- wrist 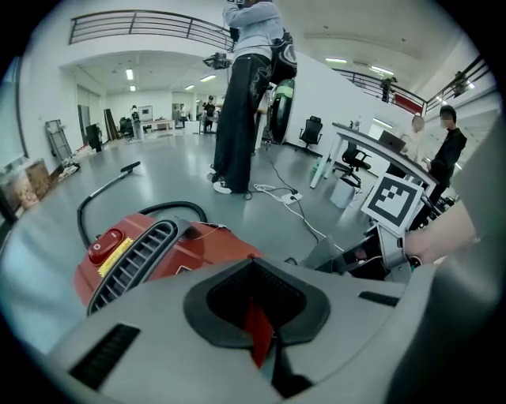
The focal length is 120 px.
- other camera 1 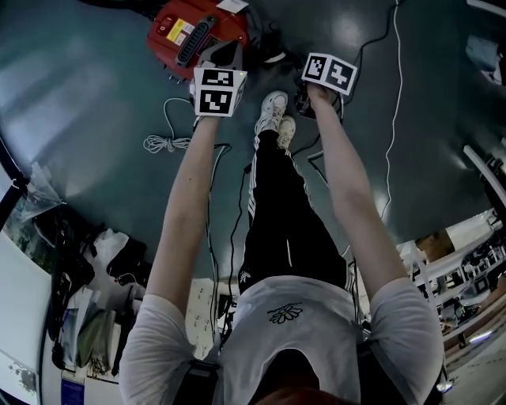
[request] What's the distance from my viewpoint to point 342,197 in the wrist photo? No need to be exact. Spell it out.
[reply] one thousand eleven millimetres
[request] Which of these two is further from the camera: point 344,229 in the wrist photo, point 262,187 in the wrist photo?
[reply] point 262,187 in the wrist photo
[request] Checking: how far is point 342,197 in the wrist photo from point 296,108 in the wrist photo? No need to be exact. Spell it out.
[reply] three thousand eight hundred eighty-nine millimetres
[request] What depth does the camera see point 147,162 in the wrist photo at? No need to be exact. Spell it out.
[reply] one thousand two hundred forty-one millimetres
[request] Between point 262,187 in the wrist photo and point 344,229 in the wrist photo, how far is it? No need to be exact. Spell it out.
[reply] seven hundred ninety millimetres
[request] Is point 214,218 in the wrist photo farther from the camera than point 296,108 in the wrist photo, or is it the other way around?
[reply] point 296,108 in the wrist photo
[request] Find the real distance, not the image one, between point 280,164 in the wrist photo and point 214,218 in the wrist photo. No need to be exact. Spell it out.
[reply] one thousand four hundred ninety-six millimetres
